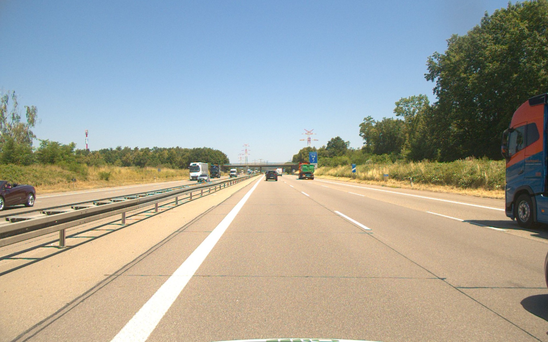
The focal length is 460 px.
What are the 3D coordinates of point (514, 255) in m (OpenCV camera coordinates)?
(4.43, 1.57, 8.65)

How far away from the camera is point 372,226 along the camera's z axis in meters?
13.0

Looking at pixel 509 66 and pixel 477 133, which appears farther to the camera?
pixel 477 133

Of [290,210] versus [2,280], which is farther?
[290,210]

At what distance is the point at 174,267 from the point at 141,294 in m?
1.62

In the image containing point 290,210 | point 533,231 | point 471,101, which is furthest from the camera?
point 471,101

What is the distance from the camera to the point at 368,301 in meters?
5.47

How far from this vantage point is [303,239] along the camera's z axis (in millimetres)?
10442

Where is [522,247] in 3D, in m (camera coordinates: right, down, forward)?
(5.09, 1.58, 9.63)

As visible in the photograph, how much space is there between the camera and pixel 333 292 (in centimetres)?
586

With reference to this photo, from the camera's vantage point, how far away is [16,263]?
771 cm

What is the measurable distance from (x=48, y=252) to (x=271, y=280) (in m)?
4.86

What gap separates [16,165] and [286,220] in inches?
1997

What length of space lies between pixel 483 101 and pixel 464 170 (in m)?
18.1

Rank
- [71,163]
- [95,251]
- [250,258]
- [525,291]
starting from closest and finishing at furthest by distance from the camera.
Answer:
1. [525,291]
2. [250,258]
3. [95,251]
4. [71,163]

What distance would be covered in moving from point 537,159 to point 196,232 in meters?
9.58

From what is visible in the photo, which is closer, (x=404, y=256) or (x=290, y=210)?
(x=404, y=256)

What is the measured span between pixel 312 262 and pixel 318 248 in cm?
161

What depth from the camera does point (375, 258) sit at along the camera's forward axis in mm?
8241

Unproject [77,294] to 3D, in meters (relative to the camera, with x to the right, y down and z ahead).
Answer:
(-2.40, 1.44, 5.52)

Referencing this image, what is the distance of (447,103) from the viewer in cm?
6064

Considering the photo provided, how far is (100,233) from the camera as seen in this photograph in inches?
450

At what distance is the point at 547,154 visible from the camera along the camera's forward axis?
1245cm
